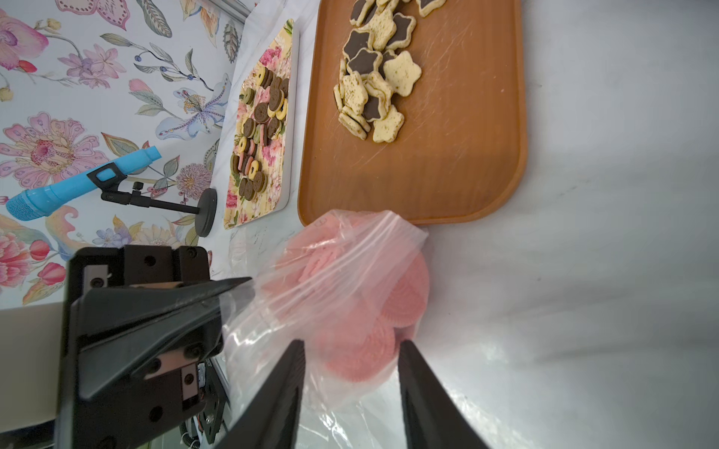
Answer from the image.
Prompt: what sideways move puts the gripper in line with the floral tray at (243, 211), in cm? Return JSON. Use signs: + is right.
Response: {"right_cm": -19.1}

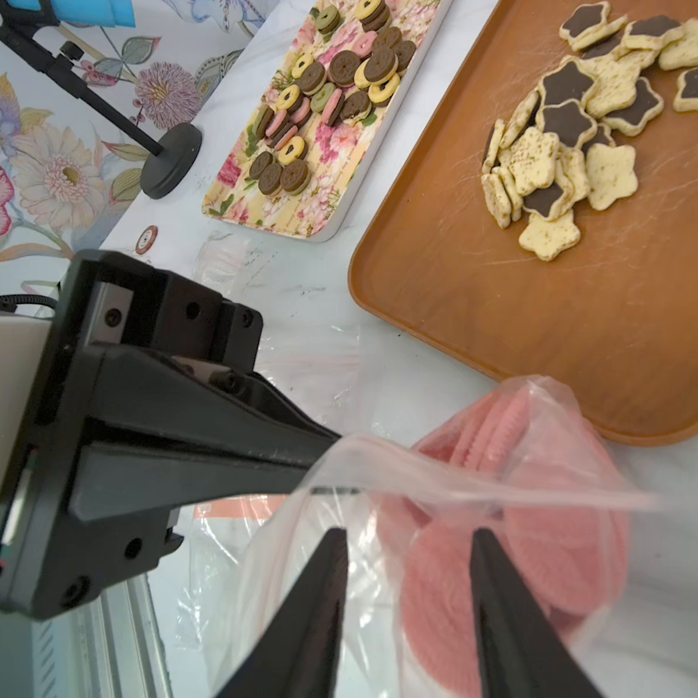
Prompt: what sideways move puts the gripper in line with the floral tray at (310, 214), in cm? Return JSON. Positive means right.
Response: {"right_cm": -8.8}

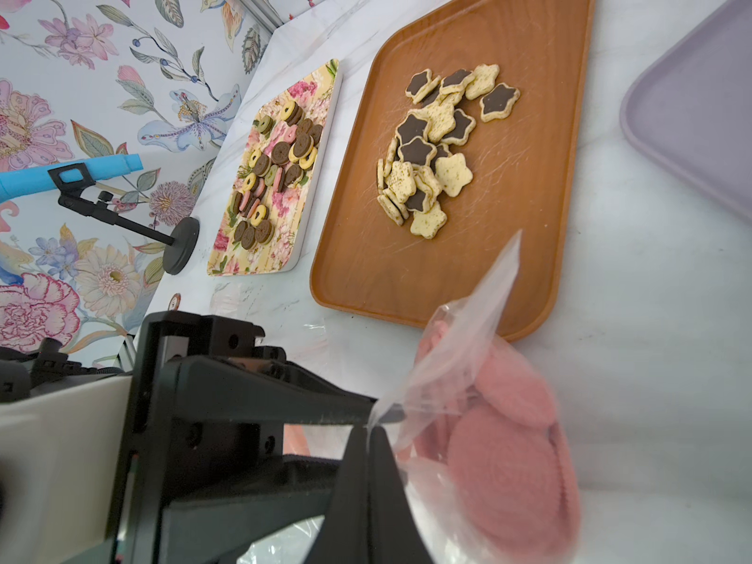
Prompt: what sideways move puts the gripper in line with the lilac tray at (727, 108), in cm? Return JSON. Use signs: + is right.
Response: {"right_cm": 18.6}

